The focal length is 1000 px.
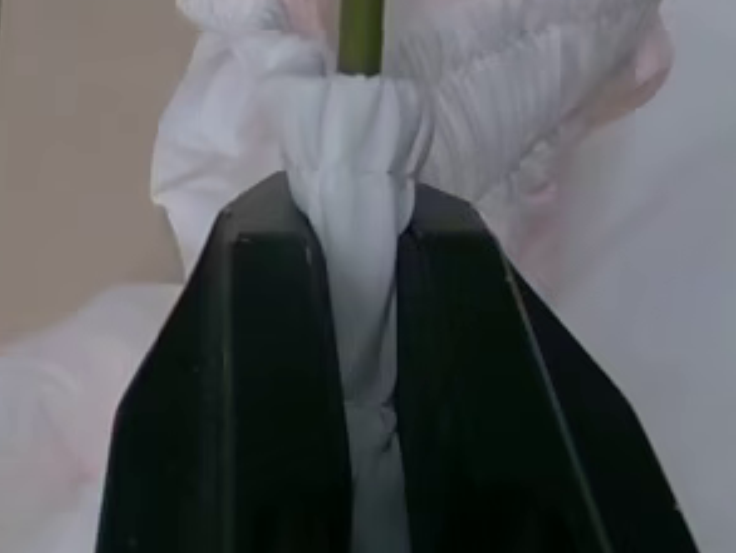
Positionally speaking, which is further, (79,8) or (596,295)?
(79,8)

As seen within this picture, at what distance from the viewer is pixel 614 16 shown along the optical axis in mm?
109

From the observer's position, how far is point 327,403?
0.214 feet

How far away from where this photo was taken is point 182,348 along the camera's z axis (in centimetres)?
6.9

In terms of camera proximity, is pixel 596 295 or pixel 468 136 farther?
pixel 596 295

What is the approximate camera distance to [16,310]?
0.948 feet

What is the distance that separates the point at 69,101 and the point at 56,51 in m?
0.02

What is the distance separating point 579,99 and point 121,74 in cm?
22.7

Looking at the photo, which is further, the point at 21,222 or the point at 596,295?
the point at 21,222

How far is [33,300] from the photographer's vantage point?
0.29 m

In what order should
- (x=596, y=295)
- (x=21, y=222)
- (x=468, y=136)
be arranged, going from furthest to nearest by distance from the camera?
(x=21, y=222) → (x=596, y=295) → (x=468, y=136)

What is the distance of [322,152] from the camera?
80 mm

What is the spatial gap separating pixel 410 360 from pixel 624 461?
1.6 cm

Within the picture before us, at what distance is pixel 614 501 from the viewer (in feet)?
0.22

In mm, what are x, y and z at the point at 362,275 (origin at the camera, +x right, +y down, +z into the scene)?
(-1, 0, 78)

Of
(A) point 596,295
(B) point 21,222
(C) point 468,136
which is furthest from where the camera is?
(B) point 21,222

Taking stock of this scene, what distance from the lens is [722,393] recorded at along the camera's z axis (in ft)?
0.74

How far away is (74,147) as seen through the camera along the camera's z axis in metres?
0.30

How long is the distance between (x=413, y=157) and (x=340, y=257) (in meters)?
0.01

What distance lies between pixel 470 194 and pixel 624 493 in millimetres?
39

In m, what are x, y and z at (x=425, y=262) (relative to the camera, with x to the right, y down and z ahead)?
(0.004, -0.001, 0.074)

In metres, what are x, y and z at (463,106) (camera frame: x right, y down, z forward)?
(0.009, -0.017, 0.098)

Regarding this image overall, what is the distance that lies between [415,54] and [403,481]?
0.04 m
